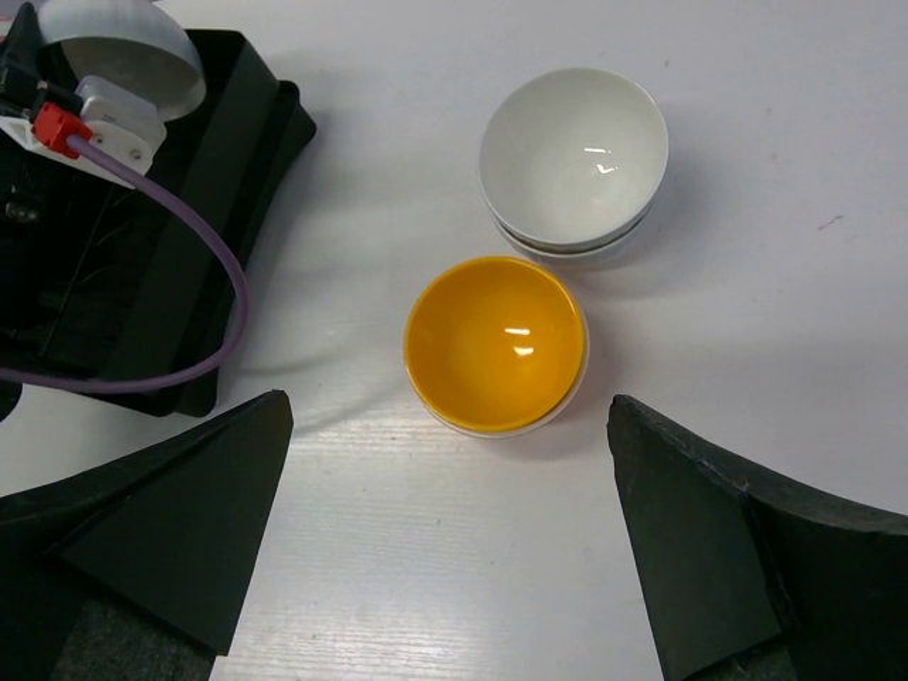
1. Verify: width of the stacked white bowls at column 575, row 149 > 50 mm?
Yes.
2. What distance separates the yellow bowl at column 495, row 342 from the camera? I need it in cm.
37.9 cm or so.
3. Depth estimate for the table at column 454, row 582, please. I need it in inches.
Approximately 14.6 in.
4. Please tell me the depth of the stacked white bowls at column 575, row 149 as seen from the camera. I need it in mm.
I'd say 361 mm.
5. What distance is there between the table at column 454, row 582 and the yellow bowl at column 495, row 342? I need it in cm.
It comes to 16.3 cm.
